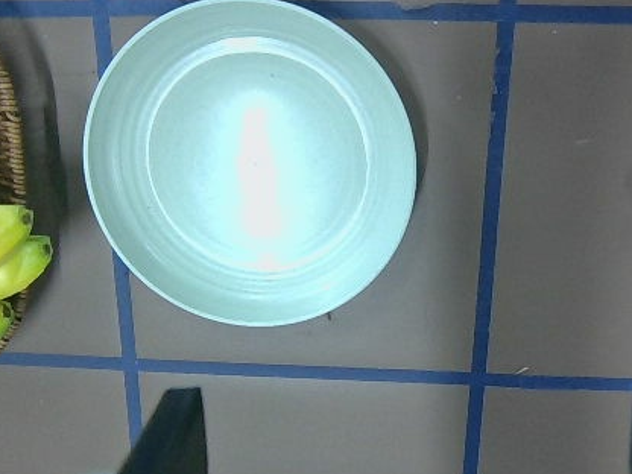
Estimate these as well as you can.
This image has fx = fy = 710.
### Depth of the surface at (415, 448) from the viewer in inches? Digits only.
19.7

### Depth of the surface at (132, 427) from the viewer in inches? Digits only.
20.5

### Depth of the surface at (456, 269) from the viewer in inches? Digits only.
17.8

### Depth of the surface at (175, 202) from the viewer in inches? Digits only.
17.8

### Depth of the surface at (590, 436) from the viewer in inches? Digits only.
18.9

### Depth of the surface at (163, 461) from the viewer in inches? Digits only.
4.7

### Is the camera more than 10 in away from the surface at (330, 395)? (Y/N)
Y

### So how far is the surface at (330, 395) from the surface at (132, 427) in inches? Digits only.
5.7

